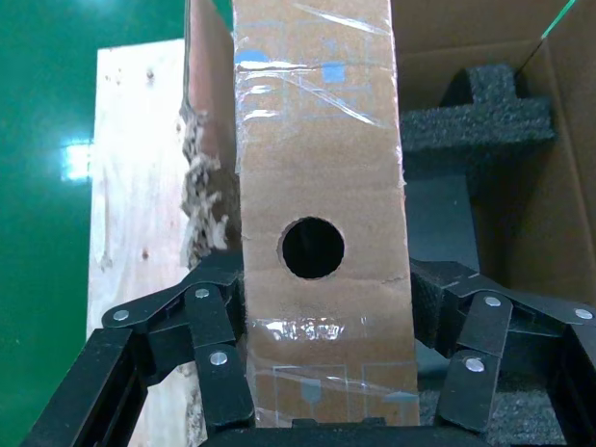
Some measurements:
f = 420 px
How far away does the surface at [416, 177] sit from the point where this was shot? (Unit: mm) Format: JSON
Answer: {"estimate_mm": 481}
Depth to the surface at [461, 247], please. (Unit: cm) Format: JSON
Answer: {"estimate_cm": 47.4}
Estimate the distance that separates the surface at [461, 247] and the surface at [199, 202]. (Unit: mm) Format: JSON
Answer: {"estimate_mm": 328}
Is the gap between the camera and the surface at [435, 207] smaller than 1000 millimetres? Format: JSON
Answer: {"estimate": true}
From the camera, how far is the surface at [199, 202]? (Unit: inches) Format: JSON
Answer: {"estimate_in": 10.2}
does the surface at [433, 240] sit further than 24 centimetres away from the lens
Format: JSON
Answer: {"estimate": true}
